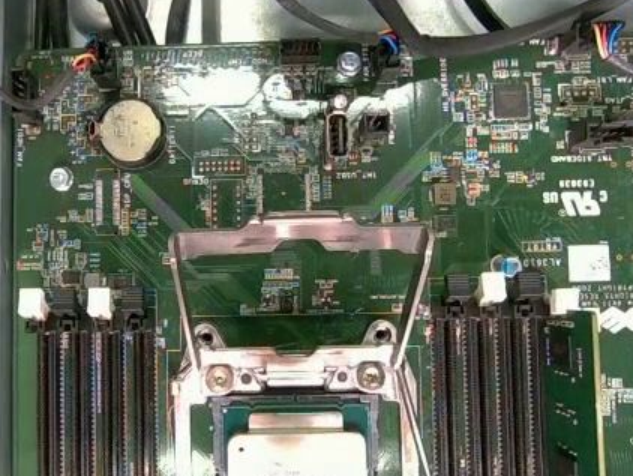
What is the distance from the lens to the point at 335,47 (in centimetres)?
19.8

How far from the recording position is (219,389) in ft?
0.587

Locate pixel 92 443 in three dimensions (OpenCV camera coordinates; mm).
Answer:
(-71, 65, 179)

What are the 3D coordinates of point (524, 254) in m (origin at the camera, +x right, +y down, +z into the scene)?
(0.066, 0.005, 0.196)

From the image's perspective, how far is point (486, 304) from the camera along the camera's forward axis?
0.180 m

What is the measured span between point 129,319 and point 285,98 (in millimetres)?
86

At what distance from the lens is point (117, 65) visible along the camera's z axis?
192mm

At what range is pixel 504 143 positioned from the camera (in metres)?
0.199

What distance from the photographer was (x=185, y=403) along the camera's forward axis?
0.181 m

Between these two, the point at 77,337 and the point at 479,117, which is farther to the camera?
the point at 479,117

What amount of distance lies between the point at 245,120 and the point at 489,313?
98mm

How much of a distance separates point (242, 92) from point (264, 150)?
2.1 cm

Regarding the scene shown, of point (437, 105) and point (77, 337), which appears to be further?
point (437, 105)

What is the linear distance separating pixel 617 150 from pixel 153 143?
0.488 feet

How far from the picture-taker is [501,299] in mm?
178

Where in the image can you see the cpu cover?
(299,236)

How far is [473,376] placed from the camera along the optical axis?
0.189m

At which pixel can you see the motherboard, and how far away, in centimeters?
(222, 195), 19.1 centimeters
